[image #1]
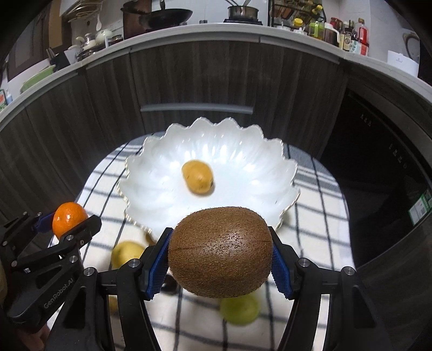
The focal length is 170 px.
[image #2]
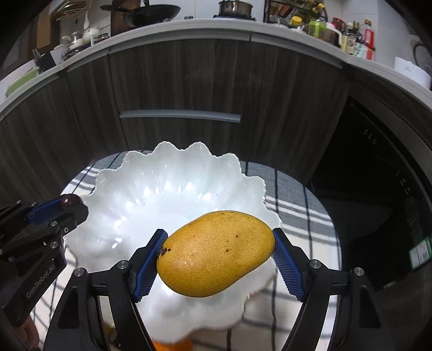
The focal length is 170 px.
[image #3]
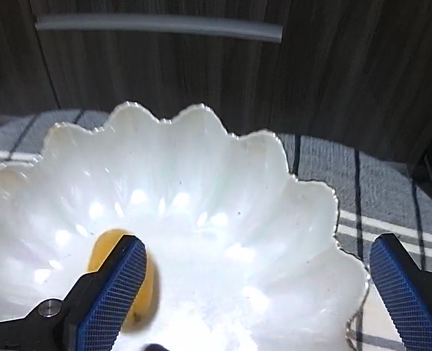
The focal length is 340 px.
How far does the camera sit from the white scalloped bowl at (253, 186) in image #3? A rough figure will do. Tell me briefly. Looks like 26 centimetres.
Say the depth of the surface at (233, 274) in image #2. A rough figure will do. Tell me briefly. Roughly 8 centimetres from the viewpoint.
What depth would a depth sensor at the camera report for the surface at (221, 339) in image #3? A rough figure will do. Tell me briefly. 22 centimetres or so.
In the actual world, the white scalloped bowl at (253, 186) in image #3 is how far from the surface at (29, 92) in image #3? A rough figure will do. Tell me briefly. Roughly 89 centimetres in a straight line.
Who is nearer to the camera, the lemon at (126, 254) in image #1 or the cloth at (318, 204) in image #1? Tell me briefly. The lemon is closest.
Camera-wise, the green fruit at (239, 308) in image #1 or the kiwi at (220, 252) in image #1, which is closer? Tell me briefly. Going with the kiwi.
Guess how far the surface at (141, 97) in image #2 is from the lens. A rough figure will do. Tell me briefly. It's roughly 62 centimetres from the lens.
